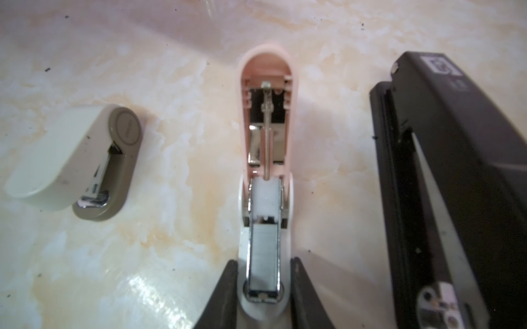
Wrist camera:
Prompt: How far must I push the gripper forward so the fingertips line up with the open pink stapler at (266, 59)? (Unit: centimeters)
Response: 0.7 cm

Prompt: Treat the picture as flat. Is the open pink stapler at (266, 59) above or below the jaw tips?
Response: above

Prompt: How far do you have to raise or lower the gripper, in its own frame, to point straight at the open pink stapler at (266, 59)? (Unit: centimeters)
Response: up 8.9 cm

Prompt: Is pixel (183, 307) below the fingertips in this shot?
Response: yes

